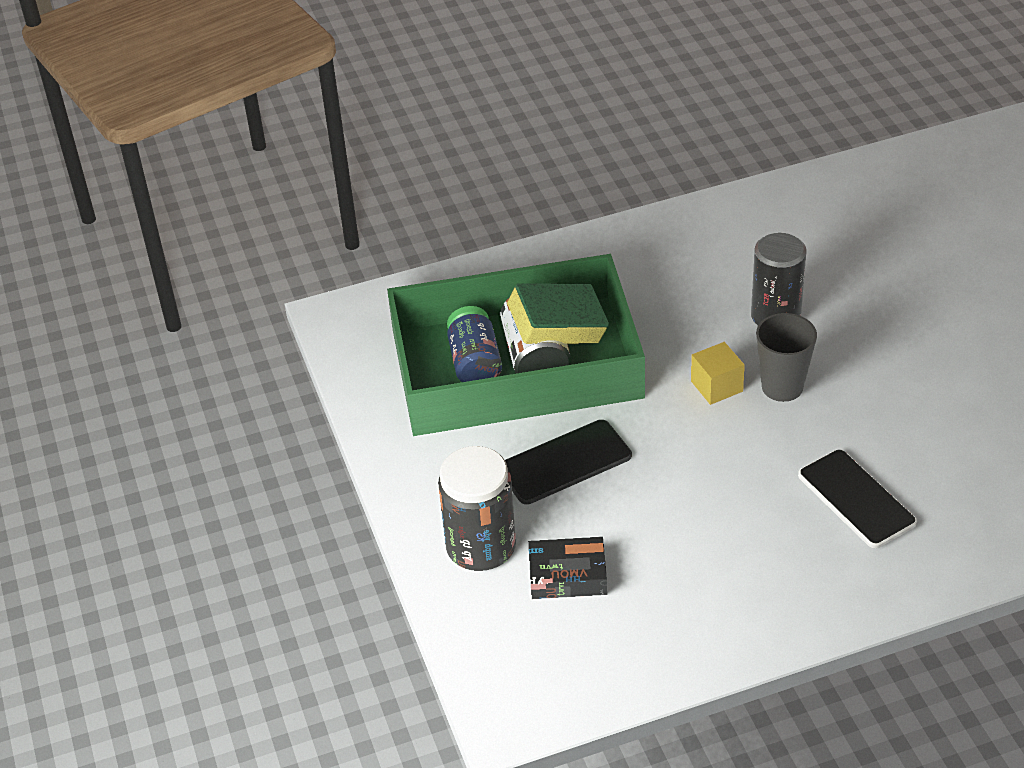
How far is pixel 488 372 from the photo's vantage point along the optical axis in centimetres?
233.8

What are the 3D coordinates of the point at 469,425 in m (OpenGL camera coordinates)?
(-0.054, -0.053, -2.311)

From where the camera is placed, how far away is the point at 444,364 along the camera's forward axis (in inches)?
94.13

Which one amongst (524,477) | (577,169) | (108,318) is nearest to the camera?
(524,477)

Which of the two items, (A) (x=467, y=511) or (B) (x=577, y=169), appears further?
(B) (x=577, y=169)

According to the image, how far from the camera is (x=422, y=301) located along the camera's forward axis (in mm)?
2411

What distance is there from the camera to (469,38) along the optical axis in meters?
3.957

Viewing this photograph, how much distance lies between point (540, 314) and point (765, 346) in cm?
28.3

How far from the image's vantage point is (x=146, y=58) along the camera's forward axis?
3.166 m

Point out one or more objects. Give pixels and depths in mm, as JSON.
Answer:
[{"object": "jar", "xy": [477, 508], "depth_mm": 2063}]

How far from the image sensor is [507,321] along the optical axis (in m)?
2.363

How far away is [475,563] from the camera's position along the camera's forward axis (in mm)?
2132

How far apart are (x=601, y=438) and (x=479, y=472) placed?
253mm

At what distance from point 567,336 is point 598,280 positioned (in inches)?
6.13

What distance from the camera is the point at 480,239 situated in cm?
348.8

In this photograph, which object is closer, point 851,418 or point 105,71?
point 851,418

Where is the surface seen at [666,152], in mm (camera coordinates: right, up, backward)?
(308, 462, -3646)

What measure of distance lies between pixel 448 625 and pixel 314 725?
71.0cm
